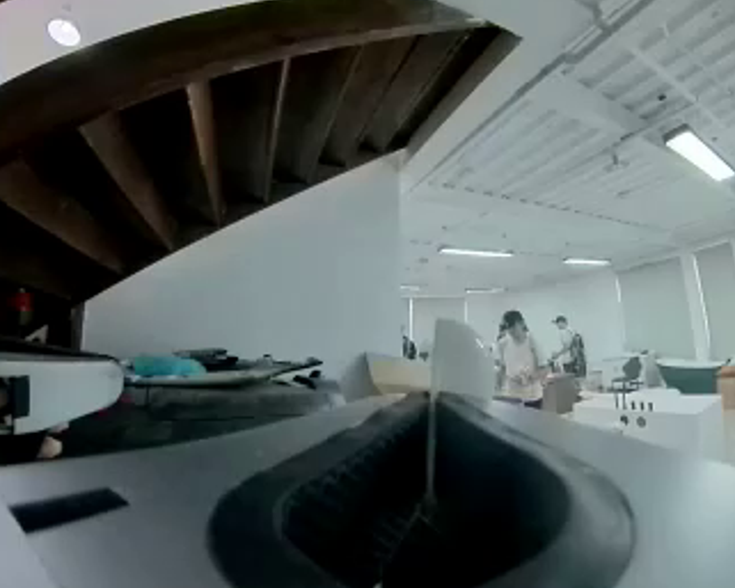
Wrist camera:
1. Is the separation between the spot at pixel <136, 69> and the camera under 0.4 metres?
no
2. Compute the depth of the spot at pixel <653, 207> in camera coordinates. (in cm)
325.6 centimetres
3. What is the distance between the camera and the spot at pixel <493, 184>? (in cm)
300.5 centimetres
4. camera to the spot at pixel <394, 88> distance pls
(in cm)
149.6 centimetres
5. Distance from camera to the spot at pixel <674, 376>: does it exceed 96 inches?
yes
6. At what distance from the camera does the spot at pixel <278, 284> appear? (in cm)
196.4 centimetres
